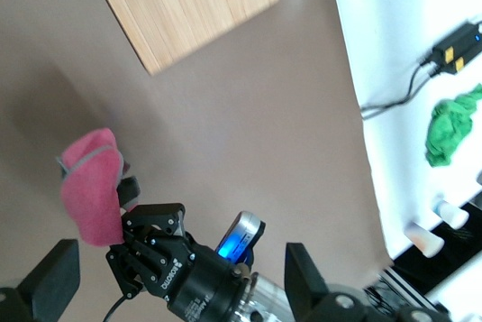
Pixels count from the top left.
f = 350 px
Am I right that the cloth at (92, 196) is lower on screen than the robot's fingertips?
no

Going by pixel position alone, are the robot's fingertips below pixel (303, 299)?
no

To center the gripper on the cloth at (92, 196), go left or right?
left

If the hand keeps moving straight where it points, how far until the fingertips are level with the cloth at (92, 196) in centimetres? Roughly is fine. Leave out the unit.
20

